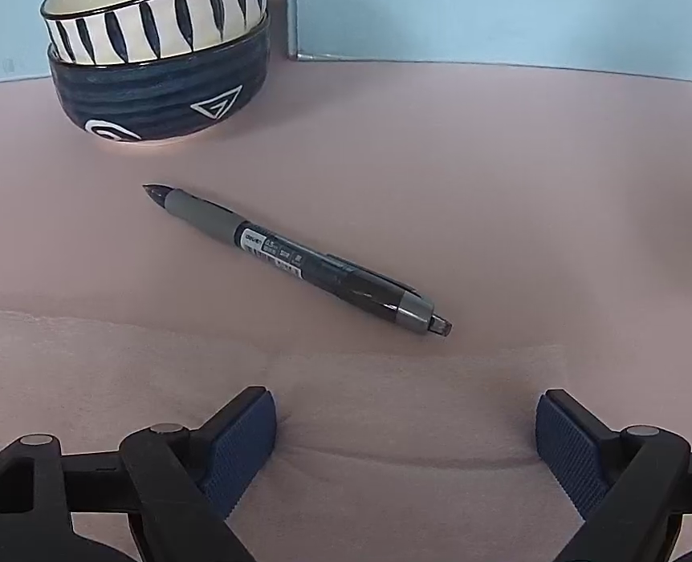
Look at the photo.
the point at (107, 227) distance to camera (cm) = 23.2
depth reading for the point at (429, 504) (cm) = 14.3
the point at (429, 504)–the point at (287, 332) distance (cm) = 7.2
depth to the point at (86, 421) (cm) = 16.1
closer to camera (the point at (287, 332) vs the point at (611, 142)) = point at (287, 332)
the point at (215, 458) depth estimate (cm) = 10.6
depth reading for the point at (190, 364) (cm) = 17.8
